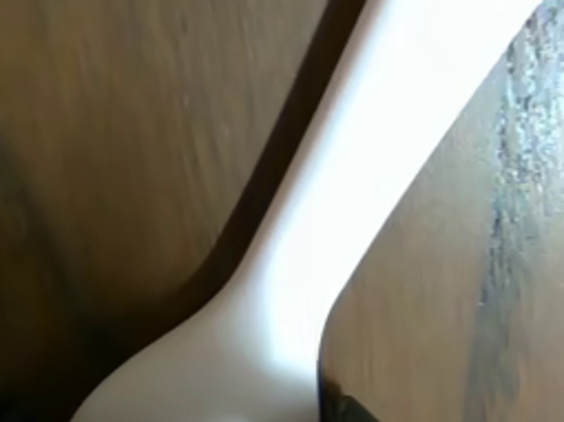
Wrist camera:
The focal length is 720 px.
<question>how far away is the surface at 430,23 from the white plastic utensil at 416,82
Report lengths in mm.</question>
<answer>around 6 millimetres</answer>
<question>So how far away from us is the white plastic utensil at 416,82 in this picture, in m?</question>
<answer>around 0.078 metres</answer>
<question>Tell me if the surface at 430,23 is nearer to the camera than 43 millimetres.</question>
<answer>no</answer>
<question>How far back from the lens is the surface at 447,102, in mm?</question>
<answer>around 80 millimetres</answer>
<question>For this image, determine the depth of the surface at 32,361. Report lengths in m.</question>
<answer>around 0.089 metres</answer>
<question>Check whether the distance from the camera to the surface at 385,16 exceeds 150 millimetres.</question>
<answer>no</answer>
